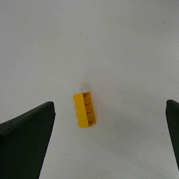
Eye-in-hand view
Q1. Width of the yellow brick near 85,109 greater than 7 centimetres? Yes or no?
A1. no

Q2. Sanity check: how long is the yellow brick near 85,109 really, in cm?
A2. Roughly 6.3 centimetres at its longest.

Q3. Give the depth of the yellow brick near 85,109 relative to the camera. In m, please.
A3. That's 0.348 metres.

